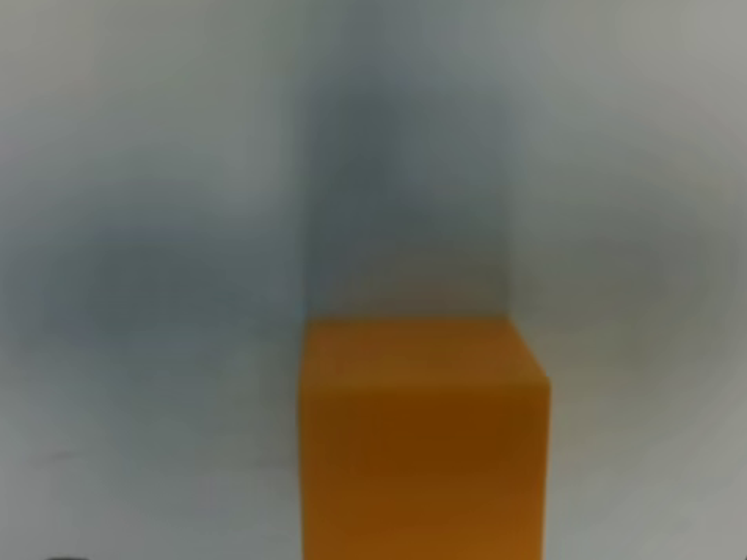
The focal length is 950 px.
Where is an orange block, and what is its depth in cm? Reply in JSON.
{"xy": [424, 413], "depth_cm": 15.3}
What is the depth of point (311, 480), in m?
0.155
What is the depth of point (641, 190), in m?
0.184
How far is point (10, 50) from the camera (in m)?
0.169
